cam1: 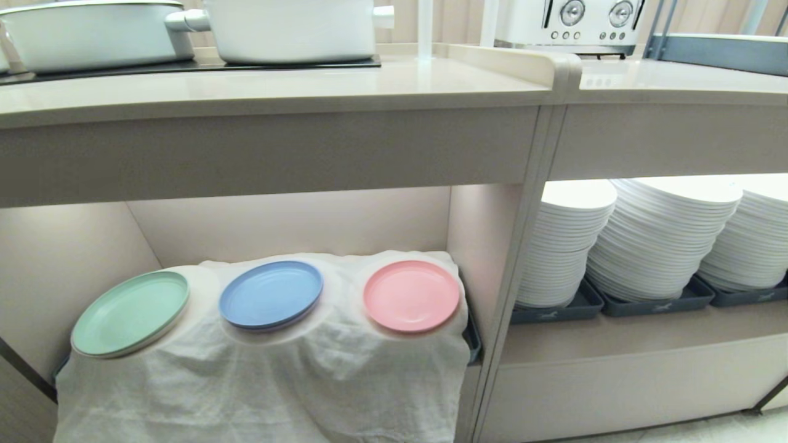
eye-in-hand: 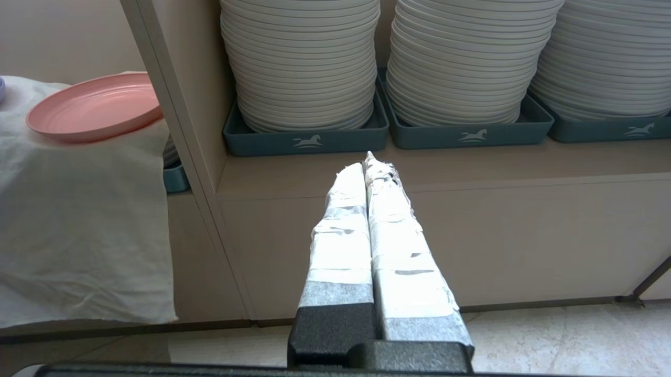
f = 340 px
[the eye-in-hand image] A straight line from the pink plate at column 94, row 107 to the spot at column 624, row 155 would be 840 millimetres long.
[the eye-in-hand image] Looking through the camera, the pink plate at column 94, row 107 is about 525 millimetres away.
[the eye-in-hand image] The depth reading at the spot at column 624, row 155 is 526 millimetres.
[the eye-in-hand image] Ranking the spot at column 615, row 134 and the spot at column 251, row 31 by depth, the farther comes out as the spot at column 615, row 134.
